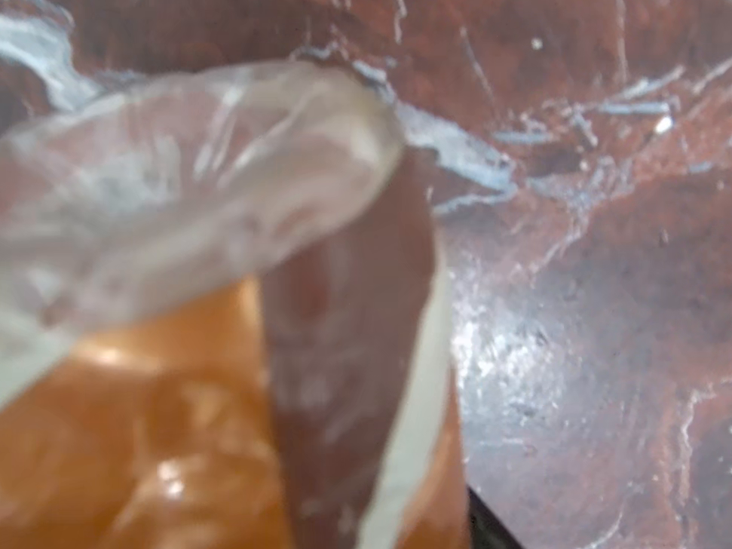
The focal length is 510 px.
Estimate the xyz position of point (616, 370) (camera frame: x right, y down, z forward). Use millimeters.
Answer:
(52, 19, 122)

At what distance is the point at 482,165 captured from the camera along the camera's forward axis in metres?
0.098

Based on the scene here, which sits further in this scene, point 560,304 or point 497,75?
point 560,304

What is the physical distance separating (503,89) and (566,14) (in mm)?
15

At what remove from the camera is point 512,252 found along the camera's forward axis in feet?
0.349

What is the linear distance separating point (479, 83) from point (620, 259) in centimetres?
4.5

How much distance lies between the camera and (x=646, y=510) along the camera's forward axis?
0.140 m

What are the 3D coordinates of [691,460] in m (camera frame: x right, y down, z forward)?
(0.072, 0.039, 0.136)

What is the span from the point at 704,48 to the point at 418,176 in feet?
0.173

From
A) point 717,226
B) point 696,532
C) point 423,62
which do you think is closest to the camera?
point 423,62

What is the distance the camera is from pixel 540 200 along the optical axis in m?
0.103

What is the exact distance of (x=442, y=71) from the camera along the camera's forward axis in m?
0.090

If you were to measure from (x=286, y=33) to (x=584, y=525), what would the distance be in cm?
12.7

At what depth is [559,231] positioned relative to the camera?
0.107m

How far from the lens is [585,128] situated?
0.099 metres

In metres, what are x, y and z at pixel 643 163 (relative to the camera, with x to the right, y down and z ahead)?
(0.050, -0.020, 0.104)

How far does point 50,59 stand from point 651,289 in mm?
122

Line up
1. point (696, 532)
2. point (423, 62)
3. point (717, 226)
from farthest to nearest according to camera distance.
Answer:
point (696, 532)
point (717, 226)
point (423, 62)

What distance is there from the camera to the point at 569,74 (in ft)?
0.311

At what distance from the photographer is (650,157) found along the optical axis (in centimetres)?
10.4

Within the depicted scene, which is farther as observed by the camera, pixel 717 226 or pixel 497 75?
pixel 717 226

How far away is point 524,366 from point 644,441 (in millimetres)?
36
